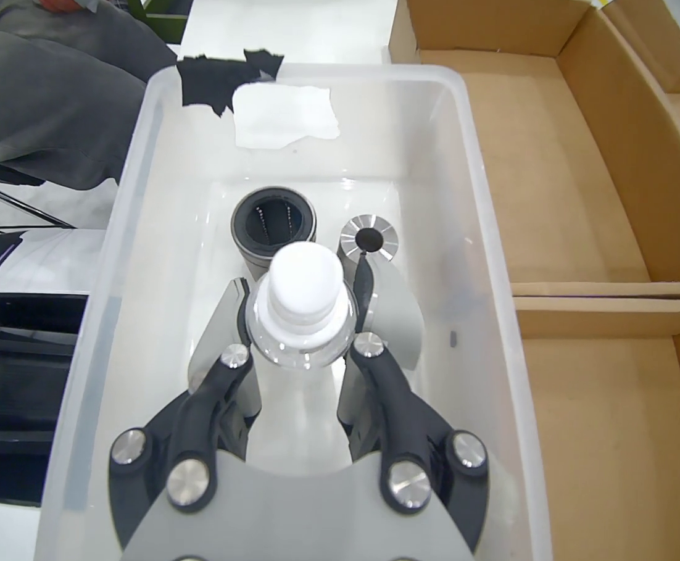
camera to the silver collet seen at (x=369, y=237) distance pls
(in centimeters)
About 19.8 cm.
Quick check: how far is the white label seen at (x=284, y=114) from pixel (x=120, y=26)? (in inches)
About 18.6 in.
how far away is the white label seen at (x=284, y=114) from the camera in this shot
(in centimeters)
20.2 cm or so.
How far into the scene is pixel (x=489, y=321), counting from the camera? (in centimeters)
That's 14.2 cm.
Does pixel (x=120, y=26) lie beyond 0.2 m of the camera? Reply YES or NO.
YES
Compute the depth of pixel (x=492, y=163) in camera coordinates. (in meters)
Roughly 0.286 m.
